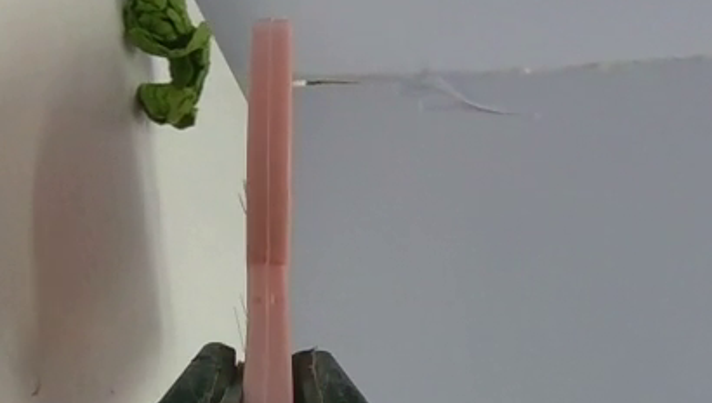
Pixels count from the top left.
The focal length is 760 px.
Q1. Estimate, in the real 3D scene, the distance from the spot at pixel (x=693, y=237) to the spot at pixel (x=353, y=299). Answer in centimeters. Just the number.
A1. 23.1

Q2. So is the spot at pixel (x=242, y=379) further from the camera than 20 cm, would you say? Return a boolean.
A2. False

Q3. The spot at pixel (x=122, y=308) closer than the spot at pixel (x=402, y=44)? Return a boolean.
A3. True

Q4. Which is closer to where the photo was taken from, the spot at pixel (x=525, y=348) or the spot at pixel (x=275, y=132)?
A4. spot at pixel (x=275, y=132)

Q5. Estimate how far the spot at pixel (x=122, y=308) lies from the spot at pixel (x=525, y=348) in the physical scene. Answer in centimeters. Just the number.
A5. 33.5

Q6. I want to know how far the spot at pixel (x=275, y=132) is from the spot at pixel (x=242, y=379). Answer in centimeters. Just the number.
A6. 6.2

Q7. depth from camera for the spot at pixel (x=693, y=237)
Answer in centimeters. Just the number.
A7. 52.5

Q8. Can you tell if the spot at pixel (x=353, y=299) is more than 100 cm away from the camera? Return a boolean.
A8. False

